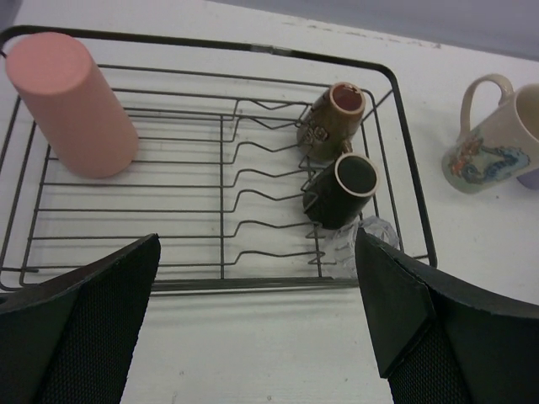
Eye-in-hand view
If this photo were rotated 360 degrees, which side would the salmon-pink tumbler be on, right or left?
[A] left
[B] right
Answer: A
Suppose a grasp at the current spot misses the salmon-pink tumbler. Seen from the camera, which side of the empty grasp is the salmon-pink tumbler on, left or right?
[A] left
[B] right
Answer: A
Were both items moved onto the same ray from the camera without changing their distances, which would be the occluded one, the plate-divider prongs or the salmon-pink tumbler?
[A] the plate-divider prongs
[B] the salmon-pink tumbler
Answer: A
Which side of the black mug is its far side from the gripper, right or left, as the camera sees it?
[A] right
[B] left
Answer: A
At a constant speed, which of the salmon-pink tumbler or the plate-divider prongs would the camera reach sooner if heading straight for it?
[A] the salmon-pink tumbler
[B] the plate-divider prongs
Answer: A
